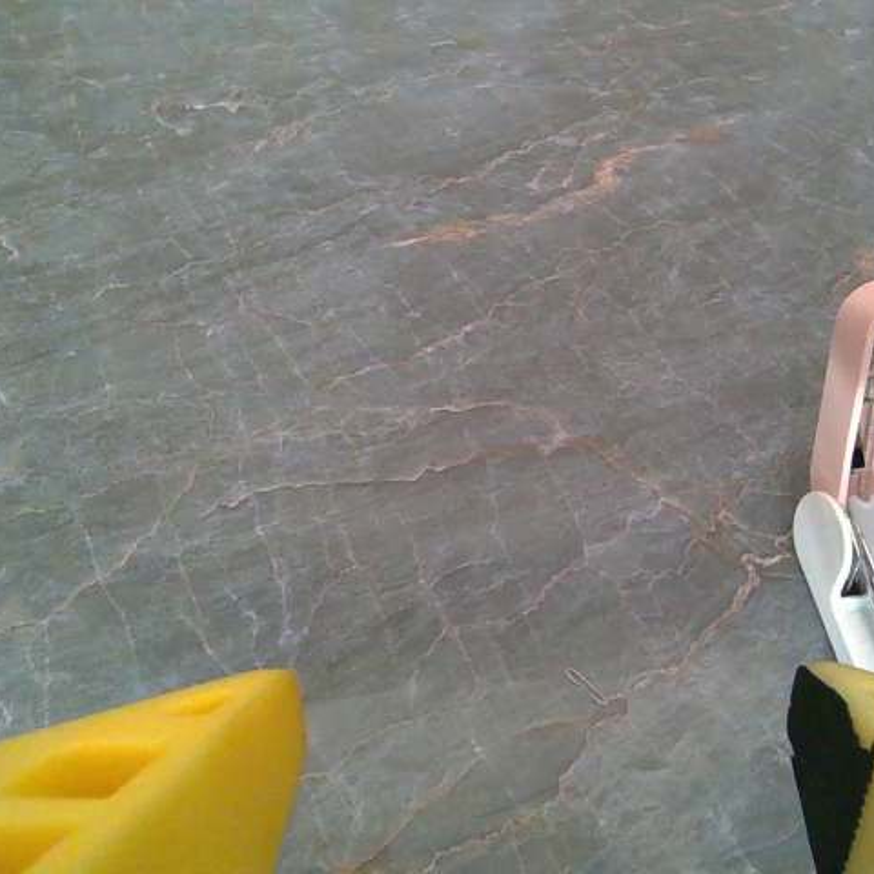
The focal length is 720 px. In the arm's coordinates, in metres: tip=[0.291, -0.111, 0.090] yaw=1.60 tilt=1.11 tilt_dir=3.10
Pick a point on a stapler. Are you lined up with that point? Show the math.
Stapler: pixel (865, 527)
Where the gripper would land if it went straight down: (501, 817)
Offset right in the image ≈ 0.092 m
Offset up in the image ≈ 0.065 m
Image right, in the arm's axes = (cos(yaw), sin(yaw)) = (cos(1.60), sin(1.60)) = (-0.029, 1.000)
Image up, in the arm's axes = (-sin(yaw), cos(yaw)) = (-1.000, -0.029)
Move = offset right × image right + offset up × image up = 0.092 × (-0.029, 1.000) + 0.065 × (-1.000, -0.029) = (-0.068, 0.090) m
Goal = tip + move = (0.291, -0.111) + (-0.068, 0.090) = (0.223, -0.021) m
Distance to move = √((-0.068)² + 0.090²) = 0.113 m
Lined up (within 0.02 m)? 0.113 ≥ 0.02, so no
